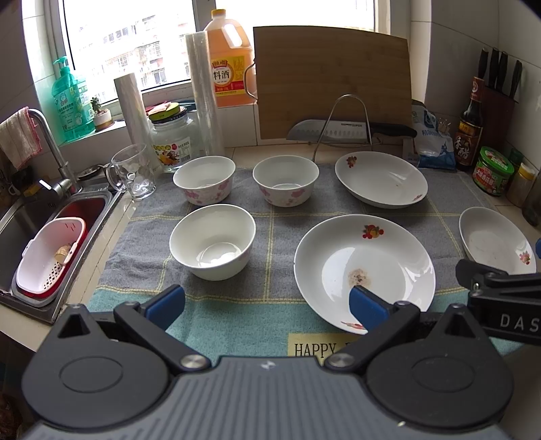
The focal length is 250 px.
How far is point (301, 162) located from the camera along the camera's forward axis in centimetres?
43.7

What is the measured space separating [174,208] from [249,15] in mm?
544

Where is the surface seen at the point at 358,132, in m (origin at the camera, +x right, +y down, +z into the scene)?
(0.196, -0.204, 0.489)

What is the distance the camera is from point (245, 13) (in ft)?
1.597

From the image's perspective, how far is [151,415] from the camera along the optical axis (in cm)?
3.7

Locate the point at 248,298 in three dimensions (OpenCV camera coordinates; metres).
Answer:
(-0.024, 0.087, 0.302)

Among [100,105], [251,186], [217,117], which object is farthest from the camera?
[100,105]

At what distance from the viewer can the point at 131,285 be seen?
1.048 feet

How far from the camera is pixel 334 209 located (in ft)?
1.331

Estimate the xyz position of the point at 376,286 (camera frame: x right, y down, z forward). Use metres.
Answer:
(0.138, 0.075, 0.290)

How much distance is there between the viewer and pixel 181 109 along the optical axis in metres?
0.487

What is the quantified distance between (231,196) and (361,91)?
1.171ft

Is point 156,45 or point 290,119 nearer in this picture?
point 290,119

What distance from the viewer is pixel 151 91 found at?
60.2 cm

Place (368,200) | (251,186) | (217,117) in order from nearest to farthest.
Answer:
1. (368,200)
2. (251,186)
3. (217,117)

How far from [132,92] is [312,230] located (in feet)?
1.584

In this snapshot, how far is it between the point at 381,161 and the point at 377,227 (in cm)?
21.3

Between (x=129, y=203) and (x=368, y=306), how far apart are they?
50.3cm

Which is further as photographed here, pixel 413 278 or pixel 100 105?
pixel 100 105

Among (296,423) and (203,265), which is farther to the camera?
(203,265)

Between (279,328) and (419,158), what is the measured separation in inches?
19.85

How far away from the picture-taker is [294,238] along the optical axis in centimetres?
36.8

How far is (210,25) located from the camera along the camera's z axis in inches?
16.80
